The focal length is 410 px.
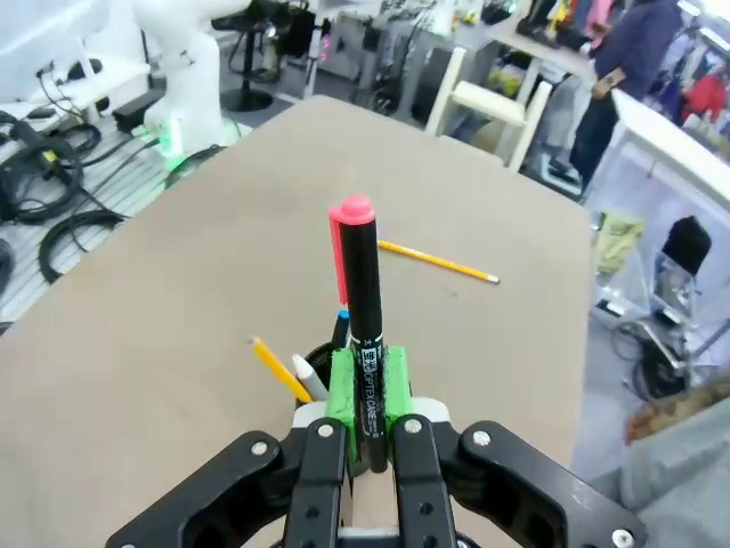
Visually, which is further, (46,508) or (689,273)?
(689,273)

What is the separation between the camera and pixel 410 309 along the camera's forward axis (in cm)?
46.2

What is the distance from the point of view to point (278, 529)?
0.937 feet

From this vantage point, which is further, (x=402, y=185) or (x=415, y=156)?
(x=415, y=156)

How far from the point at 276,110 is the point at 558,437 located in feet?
8.070

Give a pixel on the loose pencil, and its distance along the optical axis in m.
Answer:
[437,260], 0.518 m

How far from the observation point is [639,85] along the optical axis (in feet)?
5.079

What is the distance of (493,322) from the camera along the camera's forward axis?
1.555ft

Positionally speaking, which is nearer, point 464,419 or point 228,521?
point 228,521

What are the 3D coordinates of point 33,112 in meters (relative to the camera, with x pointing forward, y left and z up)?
(0.697, 0.796, 0.410)

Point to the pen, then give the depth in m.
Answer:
[362,308], 0.117 m

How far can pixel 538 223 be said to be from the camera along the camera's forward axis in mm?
633

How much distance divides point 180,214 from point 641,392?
1.930 meters

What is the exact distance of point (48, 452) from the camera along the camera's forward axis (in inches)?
10.60

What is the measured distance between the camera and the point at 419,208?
0.591 metres

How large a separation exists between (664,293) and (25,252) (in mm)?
2535

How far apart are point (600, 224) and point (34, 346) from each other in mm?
2275

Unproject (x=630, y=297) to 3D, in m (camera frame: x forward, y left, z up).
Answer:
(1.811, -1.346, -0.071)

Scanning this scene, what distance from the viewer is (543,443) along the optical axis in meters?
0.377
